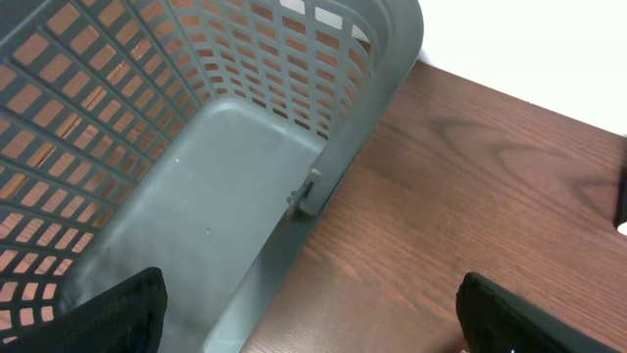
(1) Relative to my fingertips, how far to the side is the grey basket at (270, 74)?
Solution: 5.2 cm to the left
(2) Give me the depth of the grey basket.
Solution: ~36.4 cm
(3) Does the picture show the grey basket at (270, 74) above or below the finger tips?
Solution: above
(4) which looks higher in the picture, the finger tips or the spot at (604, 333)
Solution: the finger tips
